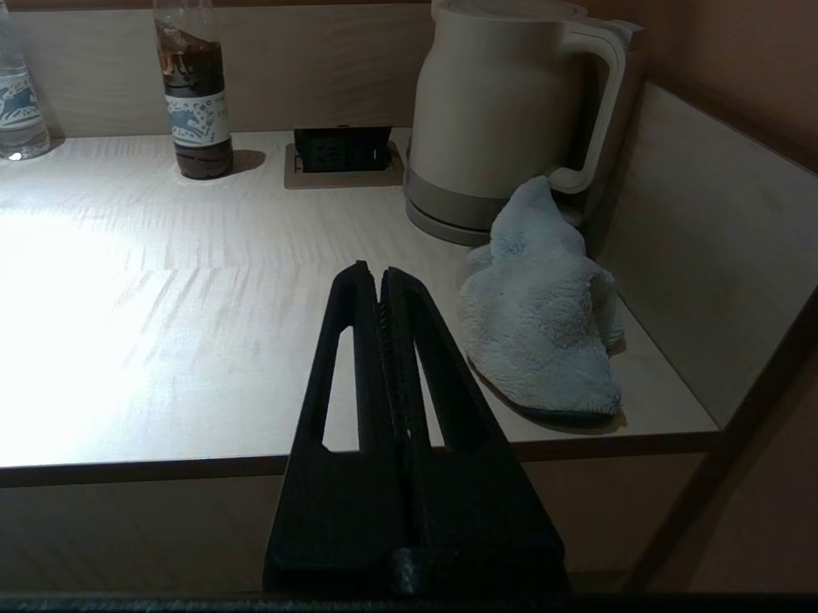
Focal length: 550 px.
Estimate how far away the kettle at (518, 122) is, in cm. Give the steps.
Actual span ≈ 16.8 cm
Edges: (415, 108), (619, 137)
Span in pixels = sqrt((619 - 415)^2 + (137 - 108)^2) = 206 px
Depth = focal length * actual span / span in pixels = 550 * 16.8 / 206 = 44.9 cm
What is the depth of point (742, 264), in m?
0.308
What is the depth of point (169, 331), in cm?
40.9
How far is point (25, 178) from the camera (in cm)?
62.2
